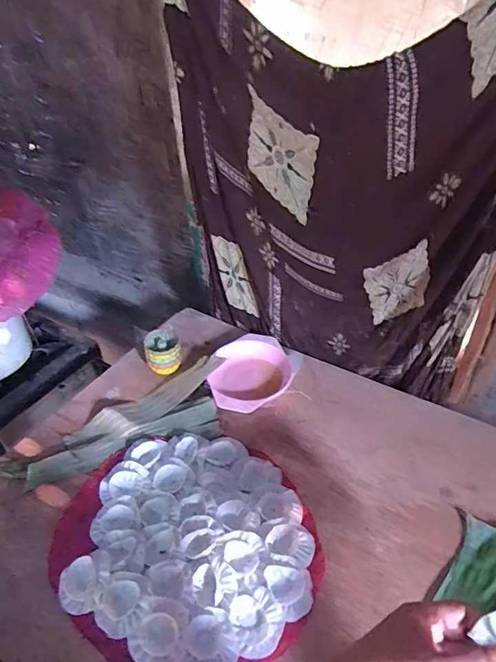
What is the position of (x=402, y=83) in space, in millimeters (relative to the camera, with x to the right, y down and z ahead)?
(173, -279, 581)

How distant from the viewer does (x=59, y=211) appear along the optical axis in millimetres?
1342

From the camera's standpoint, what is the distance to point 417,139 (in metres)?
0.612

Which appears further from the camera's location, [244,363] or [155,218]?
[155,218]

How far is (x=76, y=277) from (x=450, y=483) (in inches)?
35.36

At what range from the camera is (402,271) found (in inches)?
28.18

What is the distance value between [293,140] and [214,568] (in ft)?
1.910

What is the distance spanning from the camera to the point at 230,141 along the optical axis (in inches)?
29.53

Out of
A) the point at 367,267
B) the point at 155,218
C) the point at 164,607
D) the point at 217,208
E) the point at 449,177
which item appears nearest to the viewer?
the point at 164,607

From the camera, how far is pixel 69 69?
0.994m

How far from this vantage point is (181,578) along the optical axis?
546 mm

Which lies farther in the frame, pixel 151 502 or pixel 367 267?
pixel 367 267

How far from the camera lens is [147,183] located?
1.112 m

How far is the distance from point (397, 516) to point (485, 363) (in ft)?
1.076

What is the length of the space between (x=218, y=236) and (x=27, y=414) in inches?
20.68

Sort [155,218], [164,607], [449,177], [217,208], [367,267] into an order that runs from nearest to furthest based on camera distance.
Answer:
[164,607] → [449,177] → [367,267] → [217,208] → [155,218]

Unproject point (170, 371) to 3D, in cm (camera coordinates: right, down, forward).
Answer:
(-14.1, 7.4, 83.2)

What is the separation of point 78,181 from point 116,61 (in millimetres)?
349

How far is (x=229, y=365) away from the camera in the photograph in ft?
2.691

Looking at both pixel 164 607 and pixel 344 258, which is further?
pixel 344 258

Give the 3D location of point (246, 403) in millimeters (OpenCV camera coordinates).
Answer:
(-3, 120, 761)

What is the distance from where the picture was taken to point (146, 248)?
48.12 inches

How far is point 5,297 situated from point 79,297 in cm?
40.2
